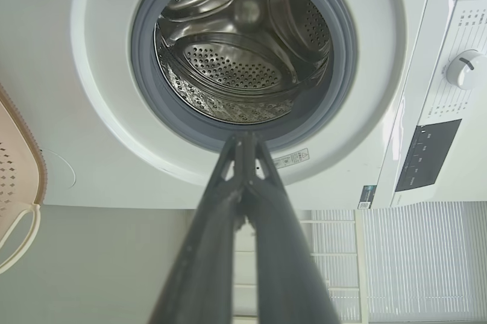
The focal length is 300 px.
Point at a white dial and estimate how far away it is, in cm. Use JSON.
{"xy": [467, 70], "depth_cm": 41.6}
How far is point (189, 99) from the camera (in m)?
0.557
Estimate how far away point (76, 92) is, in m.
0.475
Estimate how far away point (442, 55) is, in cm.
42.1
